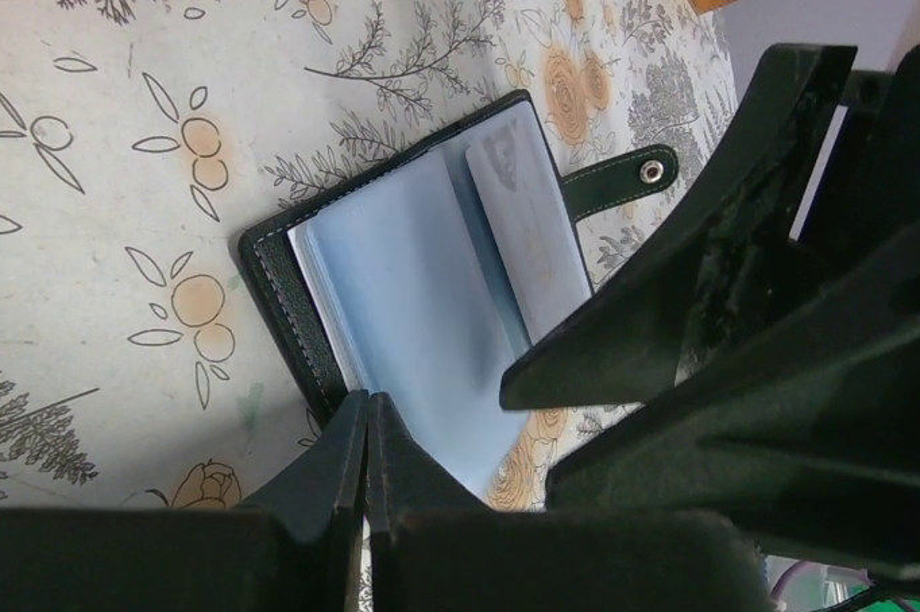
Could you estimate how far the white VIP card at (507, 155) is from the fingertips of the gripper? 10.5 centimetres
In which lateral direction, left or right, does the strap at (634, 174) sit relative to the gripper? right
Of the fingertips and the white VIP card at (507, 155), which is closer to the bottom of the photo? the fingertips
